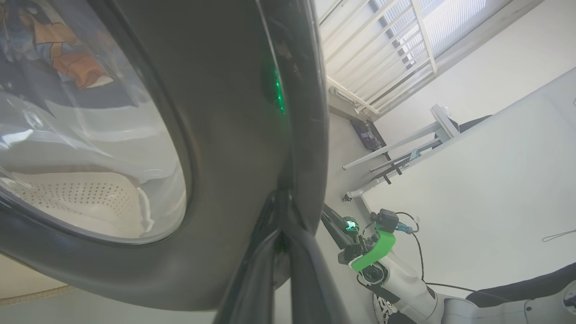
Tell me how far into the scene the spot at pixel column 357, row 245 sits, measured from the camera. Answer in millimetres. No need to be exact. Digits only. 386
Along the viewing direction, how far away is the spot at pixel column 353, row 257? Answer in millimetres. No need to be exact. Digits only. 382
